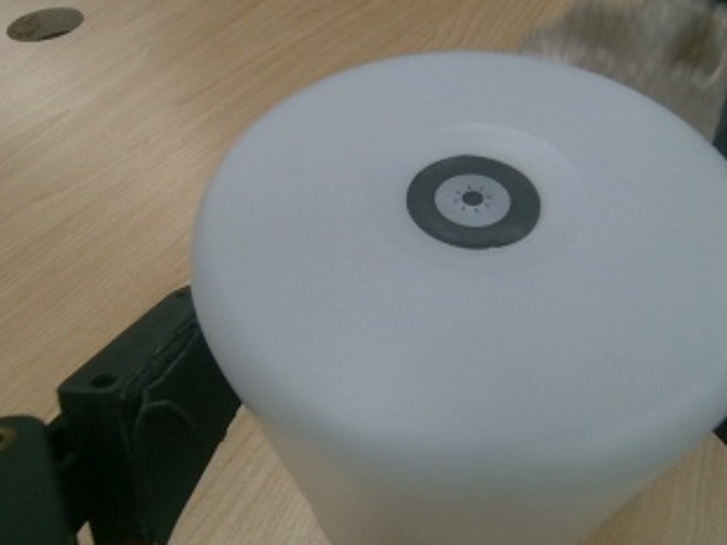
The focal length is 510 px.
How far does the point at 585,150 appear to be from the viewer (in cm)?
6.9

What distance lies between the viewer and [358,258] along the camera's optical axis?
62mm

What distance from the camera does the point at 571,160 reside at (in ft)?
0.225

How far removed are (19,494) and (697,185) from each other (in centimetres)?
8.8

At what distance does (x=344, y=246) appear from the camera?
63 mm

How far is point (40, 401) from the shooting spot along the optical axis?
0.637 feet

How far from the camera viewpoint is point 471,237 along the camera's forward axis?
0.062 m

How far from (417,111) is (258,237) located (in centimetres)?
3.1

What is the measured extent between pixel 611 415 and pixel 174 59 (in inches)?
14.02

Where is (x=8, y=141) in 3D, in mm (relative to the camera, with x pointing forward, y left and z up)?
(292, 193, 72)

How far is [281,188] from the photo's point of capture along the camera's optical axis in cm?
6.9

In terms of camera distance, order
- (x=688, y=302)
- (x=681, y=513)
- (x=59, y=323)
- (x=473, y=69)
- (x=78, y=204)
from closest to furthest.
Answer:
(x=688, y=302), (x=473, y=69), (x=681, y=513), (x=59, y=323), (x=78, y=204)

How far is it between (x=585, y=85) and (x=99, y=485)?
0.090 m

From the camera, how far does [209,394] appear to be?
80 millimetres

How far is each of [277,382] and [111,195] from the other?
24.0 cm

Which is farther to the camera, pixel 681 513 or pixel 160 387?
pixel 681 513

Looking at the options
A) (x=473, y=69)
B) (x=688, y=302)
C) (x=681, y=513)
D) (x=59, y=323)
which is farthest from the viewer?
(x=59, y=323)

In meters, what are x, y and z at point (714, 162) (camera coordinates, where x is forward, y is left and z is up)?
(0.067, -0.049, 0.015)

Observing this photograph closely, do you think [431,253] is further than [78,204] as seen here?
No

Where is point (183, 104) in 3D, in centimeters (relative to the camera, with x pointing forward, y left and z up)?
(30.4, 10.4, 9.8)

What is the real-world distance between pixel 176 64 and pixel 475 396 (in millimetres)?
342

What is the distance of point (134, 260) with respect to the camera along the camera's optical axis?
233mm

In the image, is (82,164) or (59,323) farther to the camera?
(82,164)
